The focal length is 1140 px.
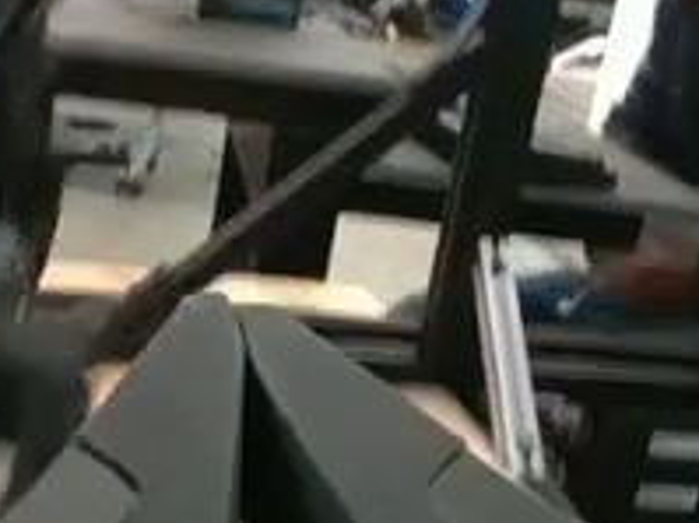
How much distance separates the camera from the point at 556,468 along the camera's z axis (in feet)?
2.698

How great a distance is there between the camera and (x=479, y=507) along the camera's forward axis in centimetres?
7.1

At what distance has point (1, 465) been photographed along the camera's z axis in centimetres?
21.9

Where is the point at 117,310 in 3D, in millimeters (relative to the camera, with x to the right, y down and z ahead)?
(-149, 31, 716)

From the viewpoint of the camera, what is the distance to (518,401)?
2.370 ft

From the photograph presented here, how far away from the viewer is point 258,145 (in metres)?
1.184

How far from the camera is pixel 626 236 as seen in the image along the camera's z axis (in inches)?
45.17

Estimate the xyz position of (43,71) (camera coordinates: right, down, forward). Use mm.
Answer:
(-91, -56, 326)

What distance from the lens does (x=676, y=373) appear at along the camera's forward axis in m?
0.848

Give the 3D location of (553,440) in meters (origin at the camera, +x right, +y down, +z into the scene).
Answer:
(0.130, 0.118, 0.816)

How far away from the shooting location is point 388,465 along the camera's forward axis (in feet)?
0.248

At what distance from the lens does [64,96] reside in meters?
0.995
